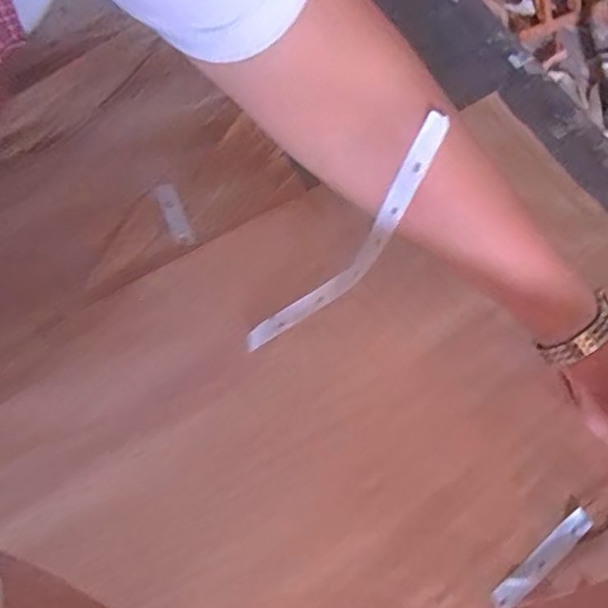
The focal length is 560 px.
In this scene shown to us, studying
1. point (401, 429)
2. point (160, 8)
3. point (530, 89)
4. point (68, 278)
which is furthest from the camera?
point (530, 89)

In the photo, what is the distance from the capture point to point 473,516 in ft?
1.163

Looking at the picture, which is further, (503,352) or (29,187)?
(29,187)

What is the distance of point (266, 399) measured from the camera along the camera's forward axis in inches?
15.18

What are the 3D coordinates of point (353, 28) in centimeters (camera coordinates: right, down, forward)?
(2.5, -14.0, 28.6)

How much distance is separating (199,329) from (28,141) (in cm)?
22.1

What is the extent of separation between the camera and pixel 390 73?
0.968ft

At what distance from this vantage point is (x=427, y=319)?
0.404 m

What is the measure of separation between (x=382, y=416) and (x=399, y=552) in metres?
0.086

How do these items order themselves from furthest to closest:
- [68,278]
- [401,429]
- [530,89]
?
[530,89], [68,278], [401,429]

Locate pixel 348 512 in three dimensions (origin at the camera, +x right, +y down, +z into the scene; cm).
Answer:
(2.8, 13.3, 35.7)

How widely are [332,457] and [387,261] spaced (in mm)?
144

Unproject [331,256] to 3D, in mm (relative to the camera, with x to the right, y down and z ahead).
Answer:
(21, -35, 417)

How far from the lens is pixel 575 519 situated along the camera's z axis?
0.351 metres

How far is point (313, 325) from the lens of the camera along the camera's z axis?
1.319 feet

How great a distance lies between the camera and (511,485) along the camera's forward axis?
362 mm

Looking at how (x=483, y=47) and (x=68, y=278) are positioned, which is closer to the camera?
(x=68, y=278)

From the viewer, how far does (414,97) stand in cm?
29.9

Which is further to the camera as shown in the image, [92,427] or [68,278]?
[68,278]

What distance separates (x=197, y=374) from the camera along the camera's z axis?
396mm

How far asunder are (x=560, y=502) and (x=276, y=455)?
186 millimetres

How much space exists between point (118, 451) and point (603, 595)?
0.287 m

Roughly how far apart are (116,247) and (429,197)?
0.851 ft
